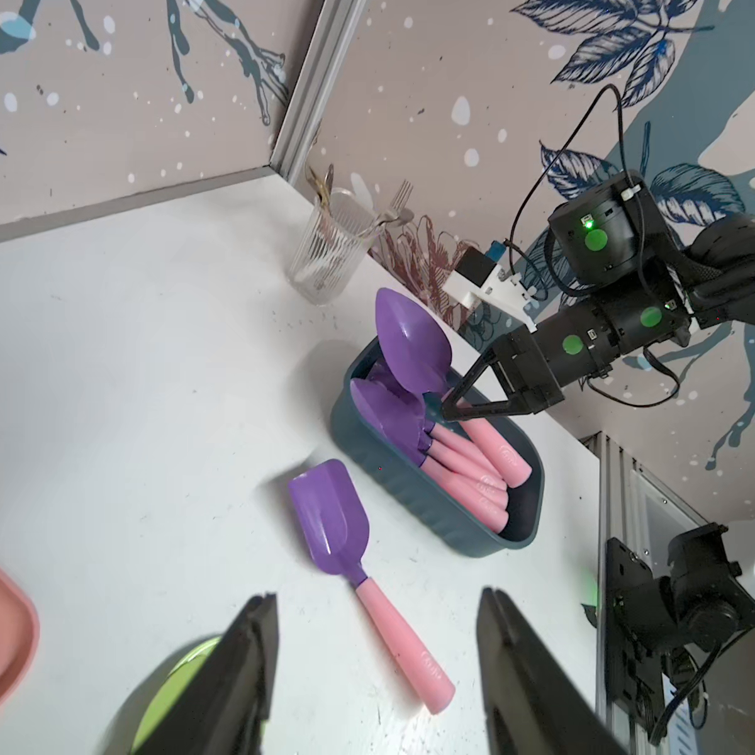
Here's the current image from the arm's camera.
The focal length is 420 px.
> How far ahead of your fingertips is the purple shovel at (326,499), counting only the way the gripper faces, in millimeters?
225 mm
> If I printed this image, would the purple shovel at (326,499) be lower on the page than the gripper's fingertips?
no
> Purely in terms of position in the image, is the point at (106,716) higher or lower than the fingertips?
lower
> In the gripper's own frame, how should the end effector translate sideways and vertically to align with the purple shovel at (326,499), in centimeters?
left: 4.7 cm, down: 17.8 cm
